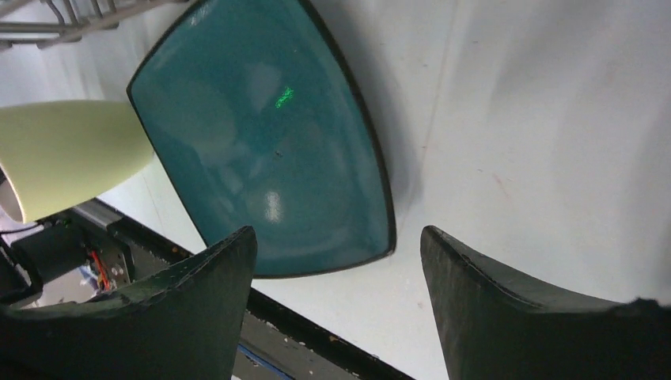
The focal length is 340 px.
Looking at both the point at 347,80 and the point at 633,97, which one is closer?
the point at 633,97

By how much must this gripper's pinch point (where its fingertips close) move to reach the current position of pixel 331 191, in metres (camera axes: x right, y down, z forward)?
(-0.004, -0.018, 0.056)

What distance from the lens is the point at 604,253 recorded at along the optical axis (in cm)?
16.2

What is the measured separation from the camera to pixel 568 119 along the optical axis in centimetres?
14.9

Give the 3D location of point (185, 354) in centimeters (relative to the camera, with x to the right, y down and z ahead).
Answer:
(-3.7, 4.0, 8.2)

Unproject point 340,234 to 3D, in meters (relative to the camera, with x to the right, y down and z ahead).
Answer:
(0.001, 0.027, 0.213)

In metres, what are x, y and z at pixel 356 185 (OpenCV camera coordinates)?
(0.010, -0.003, 0.192)

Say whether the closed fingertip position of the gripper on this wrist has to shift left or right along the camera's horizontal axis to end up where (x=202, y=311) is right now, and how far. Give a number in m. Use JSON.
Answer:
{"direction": "left", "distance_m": 0.036}

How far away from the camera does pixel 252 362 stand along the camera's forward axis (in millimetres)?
357

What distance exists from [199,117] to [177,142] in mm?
35

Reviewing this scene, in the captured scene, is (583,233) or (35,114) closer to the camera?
(583,233)

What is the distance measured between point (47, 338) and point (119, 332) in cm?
1.1

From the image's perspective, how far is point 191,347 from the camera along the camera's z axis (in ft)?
0.28

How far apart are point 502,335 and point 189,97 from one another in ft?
0.77

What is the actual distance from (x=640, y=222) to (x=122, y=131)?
0.34 meters

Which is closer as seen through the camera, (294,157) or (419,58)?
(419,58)

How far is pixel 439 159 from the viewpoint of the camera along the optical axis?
184mm

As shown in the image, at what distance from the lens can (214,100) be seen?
0.742ft

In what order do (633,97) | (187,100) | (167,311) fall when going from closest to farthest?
1. (167,311)
2. (633,97)
3. (187,100)

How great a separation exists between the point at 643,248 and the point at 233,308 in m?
0.18

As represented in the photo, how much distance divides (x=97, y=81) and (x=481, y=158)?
13.24 inches

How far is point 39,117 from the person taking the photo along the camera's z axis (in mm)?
240

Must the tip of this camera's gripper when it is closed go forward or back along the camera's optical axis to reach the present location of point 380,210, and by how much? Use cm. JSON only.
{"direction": "forward", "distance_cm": 4.5}

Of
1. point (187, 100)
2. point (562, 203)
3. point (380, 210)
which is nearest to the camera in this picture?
point (562, 203)

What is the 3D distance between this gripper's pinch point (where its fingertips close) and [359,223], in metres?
0.05

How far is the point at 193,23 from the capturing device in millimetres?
205

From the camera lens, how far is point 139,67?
244 millimetres
